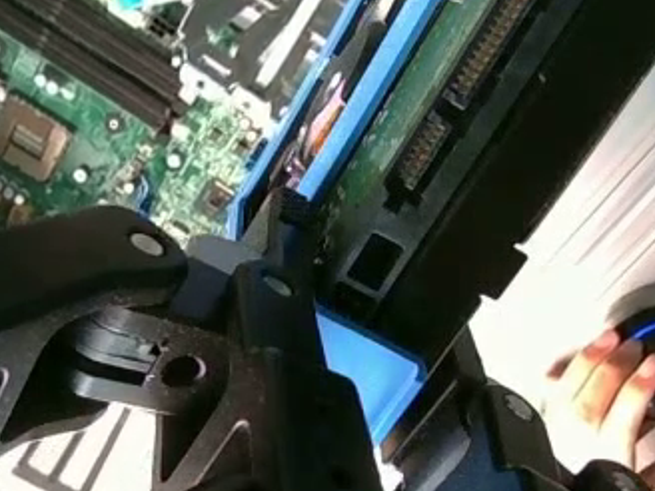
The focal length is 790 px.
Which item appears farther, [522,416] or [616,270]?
[616,270]

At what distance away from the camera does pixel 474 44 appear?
0.408 ft

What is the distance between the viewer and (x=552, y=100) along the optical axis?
0.122m

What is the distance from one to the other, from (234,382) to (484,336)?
0.421 metres

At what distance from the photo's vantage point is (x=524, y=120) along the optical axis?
0.123 meters

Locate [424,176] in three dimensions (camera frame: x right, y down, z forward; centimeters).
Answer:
(1.5, -1.1, 12.9)

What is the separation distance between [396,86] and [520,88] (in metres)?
0.032

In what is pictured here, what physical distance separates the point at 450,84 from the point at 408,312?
37mm

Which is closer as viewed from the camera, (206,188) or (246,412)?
(246,412)

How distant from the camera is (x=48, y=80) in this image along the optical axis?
44.6 cm

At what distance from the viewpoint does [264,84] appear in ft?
0.968

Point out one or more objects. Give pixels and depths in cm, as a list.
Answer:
- disk (500,48): 12.3 cm

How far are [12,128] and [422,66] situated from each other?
1.242 ft

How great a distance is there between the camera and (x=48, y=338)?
9.4cm

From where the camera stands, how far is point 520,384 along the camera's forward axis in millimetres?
516

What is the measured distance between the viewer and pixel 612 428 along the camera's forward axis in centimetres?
44.1

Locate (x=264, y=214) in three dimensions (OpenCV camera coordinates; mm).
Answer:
(-12, -6, 157)

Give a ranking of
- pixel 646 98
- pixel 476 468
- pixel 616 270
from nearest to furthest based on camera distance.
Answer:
pixel 476 468
pixel 646 98
pixel 616 270
